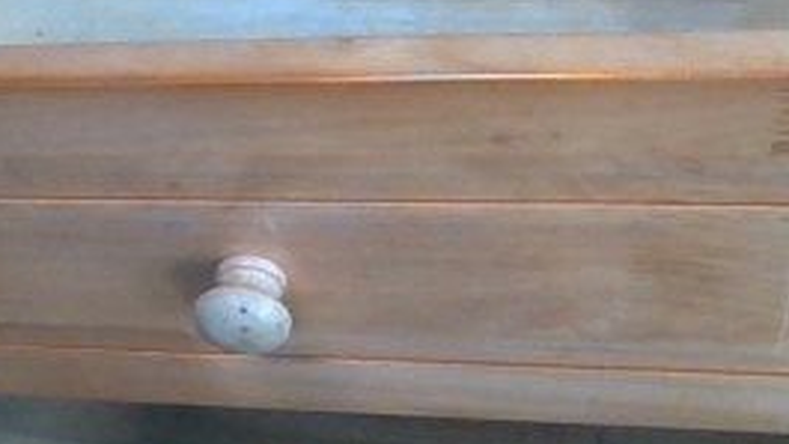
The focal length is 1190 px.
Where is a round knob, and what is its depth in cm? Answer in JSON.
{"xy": [242, 314], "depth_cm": 29.1}
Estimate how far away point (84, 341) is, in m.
0.347
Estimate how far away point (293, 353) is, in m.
0.332
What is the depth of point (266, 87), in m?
0.254
